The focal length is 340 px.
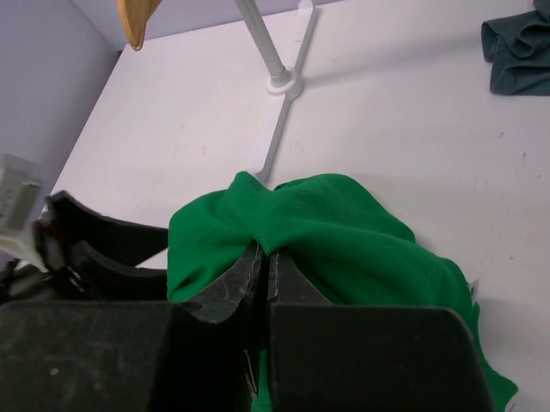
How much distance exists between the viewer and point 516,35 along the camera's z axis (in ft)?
1.384

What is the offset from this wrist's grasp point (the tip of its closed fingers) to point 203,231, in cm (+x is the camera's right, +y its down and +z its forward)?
(-3.1, -0.6, 0.6)

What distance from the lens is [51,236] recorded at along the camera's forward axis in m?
0.255

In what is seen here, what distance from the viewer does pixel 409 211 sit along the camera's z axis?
0.405 metres

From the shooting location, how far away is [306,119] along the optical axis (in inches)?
20.55

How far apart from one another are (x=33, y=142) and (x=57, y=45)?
0.742ft

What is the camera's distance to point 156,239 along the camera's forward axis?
0.349 metres

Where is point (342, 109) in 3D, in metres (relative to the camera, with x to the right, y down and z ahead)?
(0.090, -0.141, 0.504)

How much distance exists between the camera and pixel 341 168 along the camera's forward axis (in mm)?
464

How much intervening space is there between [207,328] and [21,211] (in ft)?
0.771

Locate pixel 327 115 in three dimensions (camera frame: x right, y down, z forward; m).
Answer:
(0.068, -0.133, 0.510)

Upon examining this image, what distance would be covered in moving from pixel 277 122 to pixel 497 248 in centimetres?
33.5

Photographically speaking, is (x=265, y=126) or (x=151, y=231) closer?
(x=151, y=231)

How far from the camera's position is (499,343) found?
12.62 inches

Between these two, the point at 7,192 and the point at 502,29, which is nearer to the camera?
the point at 7,192

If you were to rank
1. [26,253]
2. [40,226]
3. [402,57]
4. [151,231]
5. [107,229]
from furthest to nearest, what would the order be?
[402,57], [151,231], [107,229], [40,226], [26,253]

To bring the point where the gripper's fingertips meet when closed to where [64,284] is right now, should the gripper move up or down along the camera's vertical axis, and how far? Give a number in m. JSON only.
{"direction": "down", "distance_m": 0.039}

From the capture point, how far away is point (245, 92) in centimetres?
60.0

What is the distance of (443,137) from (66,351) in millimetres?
464

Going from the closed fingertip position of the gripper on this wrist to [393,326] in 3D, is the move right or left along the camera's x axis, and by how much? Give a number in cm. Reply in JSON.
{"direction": "right", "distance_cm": 1.7}

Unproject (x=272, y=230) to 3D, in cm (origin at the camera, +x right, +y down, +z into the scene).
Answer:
(-0.4, 1.1, 13.2)

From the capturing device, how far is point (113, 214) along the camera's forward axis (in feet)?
1.973

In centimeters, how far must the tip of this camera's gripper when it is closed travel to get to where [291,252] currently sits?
2.2

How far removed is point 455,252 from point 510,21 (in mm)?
327

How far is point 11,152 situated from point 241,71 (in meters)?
0.492

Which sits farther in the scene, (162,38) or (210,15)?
(162,38)

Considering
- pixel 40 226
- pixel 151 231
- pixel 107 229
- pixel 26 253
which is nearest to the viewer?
pixel 26 253
